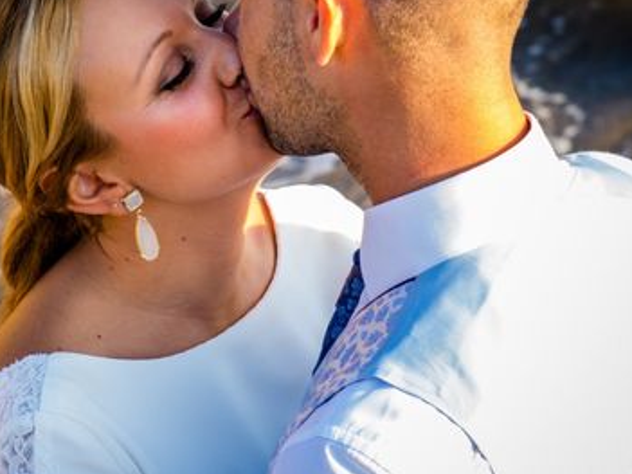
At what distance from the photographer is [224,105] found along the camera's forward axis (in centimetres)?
287

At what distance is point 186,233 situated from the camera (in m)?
3.08

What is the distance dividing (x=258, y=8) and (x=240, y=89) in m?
0.39

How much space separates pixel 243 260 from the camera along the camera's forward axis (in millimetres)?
3221

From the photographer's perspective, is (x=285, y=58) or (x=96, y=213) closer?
(x=285, y=58)

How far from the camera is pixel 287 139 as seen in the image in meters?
2.55

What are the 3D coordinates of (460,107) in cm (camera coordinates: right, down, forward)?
(21, -19, 234)

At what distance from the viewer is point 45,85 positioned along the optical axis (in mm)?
2886

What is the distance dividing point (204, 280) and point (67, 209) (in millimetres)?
300

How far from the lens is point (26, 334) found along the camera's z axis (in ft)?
9.67

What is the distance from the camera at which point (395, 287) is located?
230 cm

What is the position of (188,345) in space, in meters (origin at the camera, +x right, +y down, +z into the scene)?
(-0.24, 0.20, 3.04)

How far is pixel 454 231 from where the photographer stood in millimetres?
2251

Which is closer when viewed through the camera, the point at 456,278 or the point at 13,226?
the point at 456,278

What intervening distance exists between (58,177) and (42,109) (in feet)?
0.48

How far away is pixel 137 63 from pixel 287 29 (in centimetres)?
52

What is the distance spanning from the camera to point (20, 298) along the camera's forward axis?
324 cm

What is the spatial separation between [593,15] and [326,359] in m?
6.66

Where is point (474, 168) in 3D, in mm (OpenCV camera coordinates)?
(224, -97, 2268)

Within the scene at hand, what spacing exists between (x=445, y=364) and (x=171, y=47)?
1004mm

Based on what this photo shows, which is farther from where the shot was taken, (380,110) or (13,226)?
(13,226)
